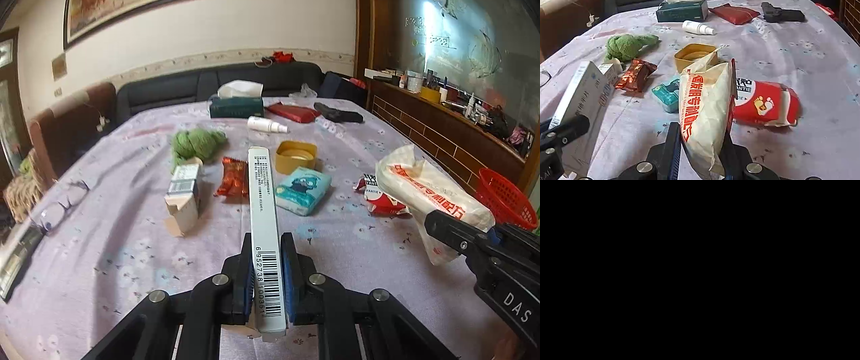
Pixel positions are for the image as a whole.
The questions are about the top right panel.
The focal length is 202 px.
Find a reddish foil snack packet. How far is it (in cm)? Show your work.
Location: (637, 76)
Edges: (625, 71), (646, 82)
Size in pixels = √((646 - 625)² + (82 - 71)²) = 24 px
Actual size ≈ 4.1 cm
Depth = focal length · actual size / size in pixels = 202 · 4.1 / 24 = 34.5 cm
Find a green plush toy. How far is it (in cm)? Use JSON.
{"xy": [627, 46], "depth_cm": 40.4}
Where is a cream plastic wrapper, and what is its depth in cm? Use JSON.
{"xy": [705, 102], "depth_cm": 11.3}
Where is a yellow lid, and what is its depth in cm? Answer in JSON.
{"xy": [695, 53], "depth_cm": 37.8}
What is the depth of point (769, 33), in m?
0.416
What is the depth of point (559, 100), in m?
0.320
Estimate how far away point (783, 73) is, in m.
0.301
